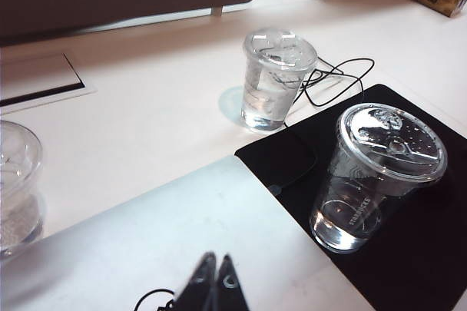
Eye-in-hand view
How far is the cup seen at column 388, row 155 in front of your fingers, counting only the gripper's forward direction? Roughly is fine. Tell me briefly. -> 185 mm forward.
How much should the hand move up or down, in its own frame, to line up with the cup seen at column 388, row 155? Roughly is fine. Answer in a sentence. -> It's 86 mm down in the gripper's frame.
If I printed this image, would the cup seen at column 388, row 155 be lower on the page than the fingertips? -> No.
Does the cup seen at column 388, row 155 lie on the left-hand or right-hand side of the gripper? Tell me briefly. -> Right for the cup seen at column 388, row 155.
